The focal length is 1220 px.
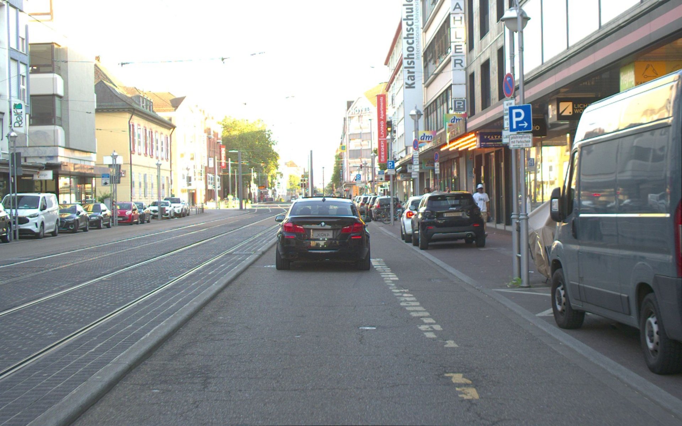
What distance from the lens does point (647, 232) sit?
399 inches

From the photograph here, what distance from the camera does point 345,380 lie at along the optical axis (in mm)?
9941

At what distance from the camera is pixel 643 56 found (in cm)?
1895

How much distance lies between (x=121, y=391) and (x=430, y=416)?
2521 mm

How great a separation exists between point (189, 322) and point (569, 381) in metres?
5.21

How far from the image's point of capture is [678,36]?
653 inches

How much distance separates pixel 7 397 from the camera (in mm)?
8718

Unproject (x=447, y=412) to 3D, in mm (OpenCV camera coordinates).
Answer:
(770, 1434, 8618)

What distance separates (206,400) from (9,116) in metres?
56.7

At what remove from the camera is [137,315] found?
48.3ft

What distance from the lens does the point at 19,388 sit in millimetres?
9184

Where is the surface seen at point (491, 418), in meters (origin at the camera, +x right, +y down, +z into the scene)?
(1.05, 1.43, 8.35)

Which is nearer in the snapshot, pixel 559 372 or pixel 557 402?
pixel 557 402

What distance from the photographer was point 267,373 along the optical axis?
10.3 m

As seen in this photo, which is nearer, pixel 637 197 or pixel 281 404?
pixel 281 404

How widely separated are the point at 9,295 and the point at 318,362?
8773 mm

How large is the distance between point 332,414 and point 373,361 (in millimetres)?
2531

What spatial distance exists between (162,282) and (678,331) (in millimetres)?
12046

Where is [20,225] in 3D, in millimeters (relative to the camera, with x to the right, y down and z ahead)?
(-12505, 678, 47833)

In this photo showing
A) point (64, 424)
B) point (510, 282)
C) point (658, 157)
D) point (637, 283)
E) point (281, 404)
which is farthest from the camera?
point (510, 282)

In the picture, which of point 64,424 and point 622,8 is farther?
point 622,8

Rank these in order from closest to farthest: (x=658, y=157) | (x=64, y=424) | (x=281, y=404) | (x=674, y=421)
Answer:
(x=64, y=424) < (x=674, y=421) < (x=281, y=404) < (x=658, y=157)

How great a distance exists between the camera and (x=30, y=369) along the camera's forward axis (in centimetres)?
1007
